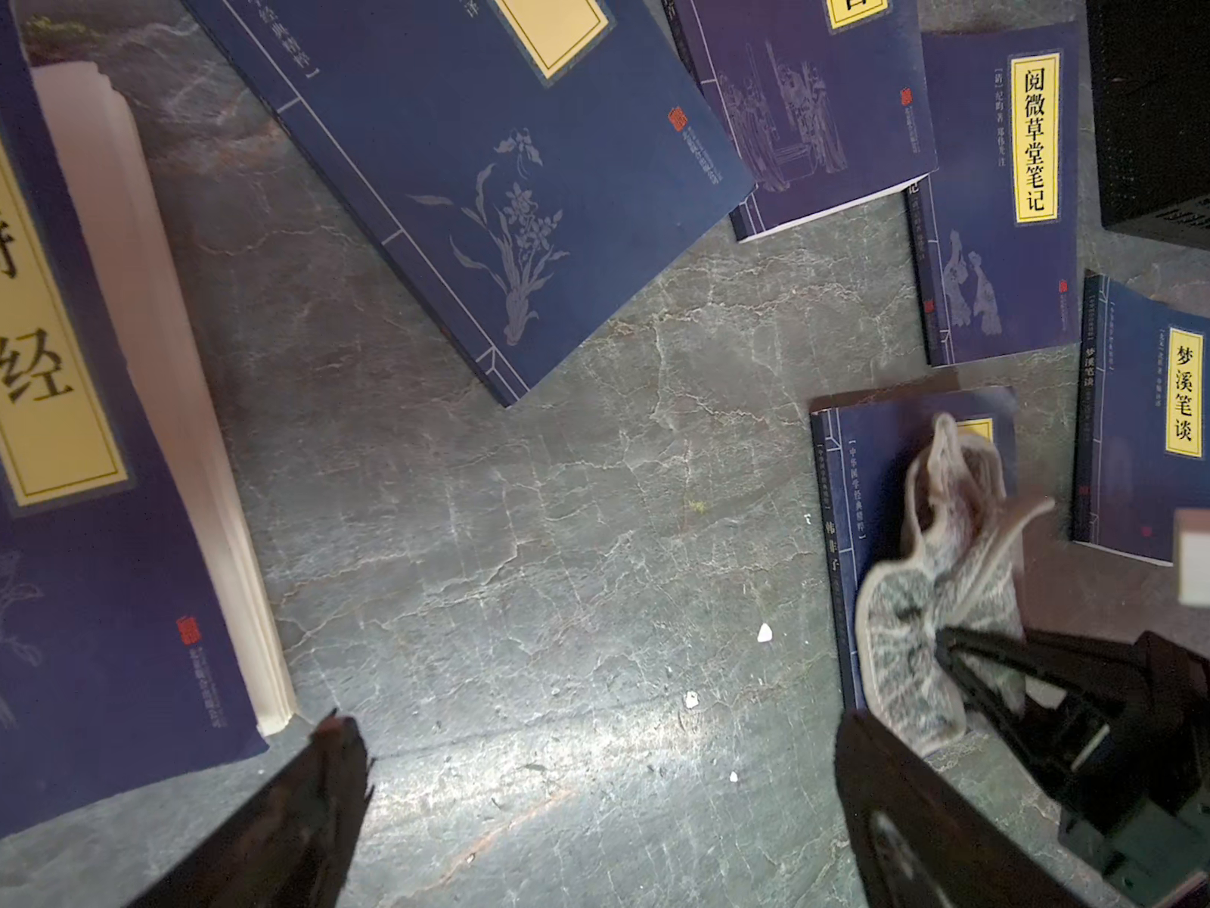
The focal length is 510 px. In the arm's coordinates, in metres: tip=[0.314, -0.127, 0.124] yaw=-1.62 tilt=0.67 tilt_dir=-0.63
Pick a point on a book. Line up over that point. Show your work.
Book: pixel (513, 137)
Spot straight below the gripper: (486, 609)
Error right in the image ≈ 0.003 m
Error up in the image ≈ 0.168 m
Image right, in the arm's axes = (cos(yaw), sin(yaw)) = (cos(-1.62), sin(-1.62)) = (-0.049, -0.999)
Image up, in the arm's axes = (-sin(yaw), cos(yaw)) = (0.999, -0.049)
Move = error right * image right + error up * image up = 0.003 * (-0.049, -0.999) + 0.168 * (0.999, -0.049) = (0.168, -0.011) m
New position = tip + move = (0.314, -0.127) + (0.168, -0.011) = (0.482, -0.138) m
Distance to move = sqrt(0.168^2 + (-0.011)^2) = 0.168 m
Lined up to begin with (within 0.02 m)? 0.168 >= 0.02, so no
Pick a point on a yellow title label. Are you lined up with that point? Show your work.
Yellow title label: pixel (1033, 70)
Spot straight below the gripper: (486, 609)
Error right in the image ≈ 0.327 m
Error up in the image ≈ 0.288 m
Image right, in the arm's axes = (cos(yaw), sin(yaw)) = (cos(-1.62), sin(-1.62)) = (-0.049, -0.999)
Image up, in the arm's axes = (-sin(yaw), cos(yaw)) = (0.999, -0.049)
Move = error right * image right + error up * image up = 0.327 * (-0.049, -0.999) + 0.288 * (0.999, -0.049) = (0.272, -0.341) m
New position = tip + move = (0.314, -0.127) + (0.272, -0.341) = (0.586, -0.468) m
Distance to move = sqrt(0.272^2 + (-0.341)^2) = 0.436 m
Lined up (within 0.02 m)? 0.436 >= 0.02, so no
